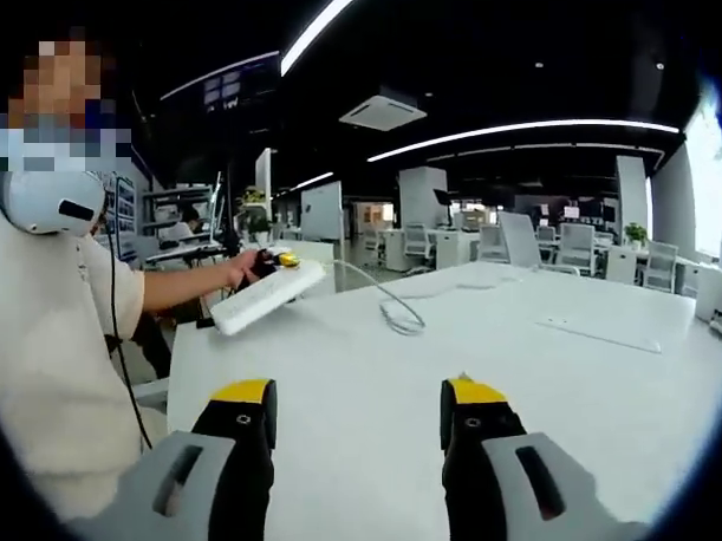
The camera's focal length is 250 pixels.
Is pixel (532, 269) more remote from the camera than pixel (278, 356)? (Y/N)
Y.
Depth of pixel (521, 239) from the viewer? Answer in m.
1.3 m from the camera.
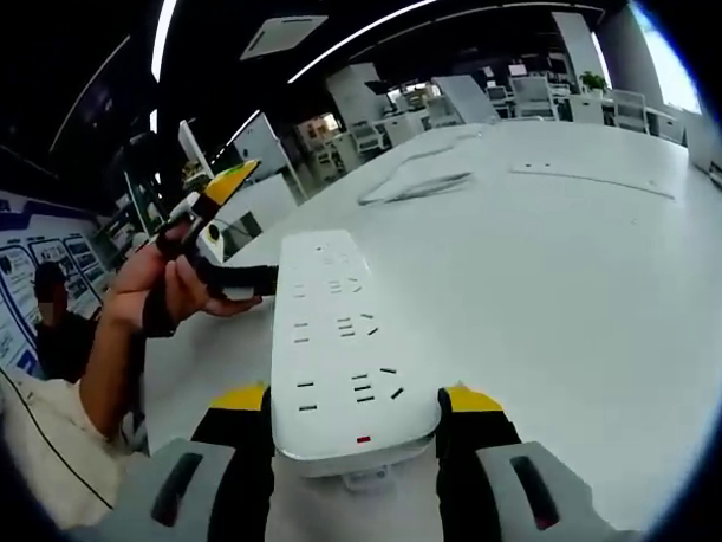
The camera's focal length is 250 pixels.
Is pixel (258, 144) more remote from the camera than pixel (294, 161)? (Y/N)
N.
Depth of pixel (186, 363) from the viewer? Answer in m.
0.2 m from the camera.
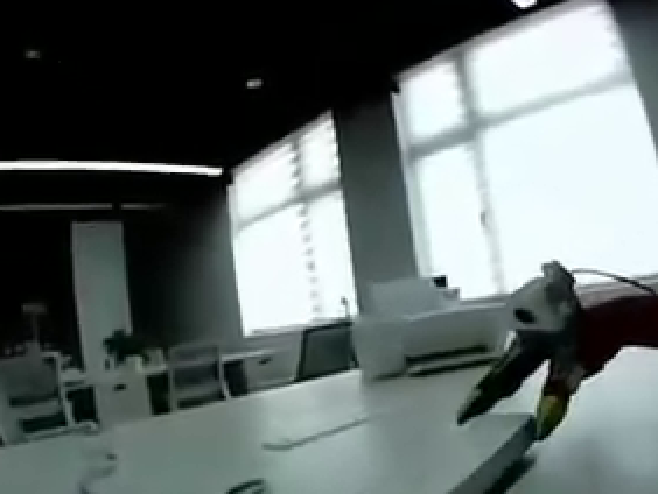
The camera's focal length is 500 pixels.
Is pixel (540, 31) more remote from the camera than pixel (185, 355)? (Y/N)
N.
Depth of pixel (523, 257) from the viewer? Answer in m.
2.8 m from the camera.
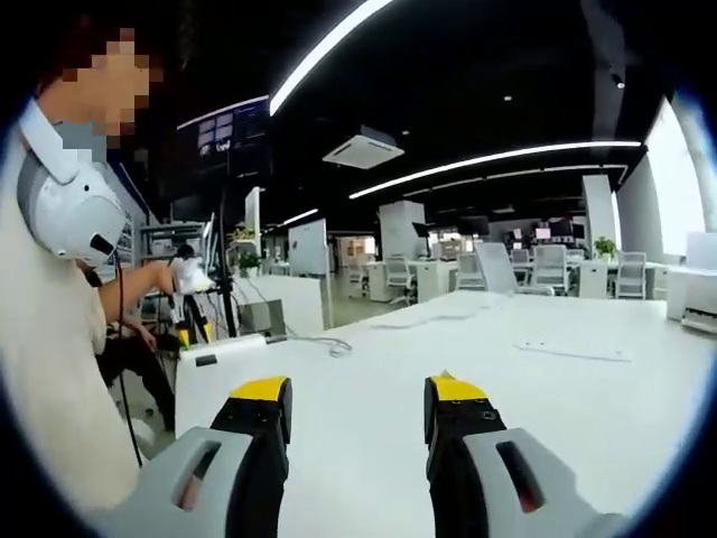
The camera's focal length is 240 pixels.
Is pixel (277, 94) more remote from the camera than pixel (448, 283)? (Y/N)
N.
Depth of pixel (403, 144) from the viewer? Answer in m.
3.3 m from the camera.
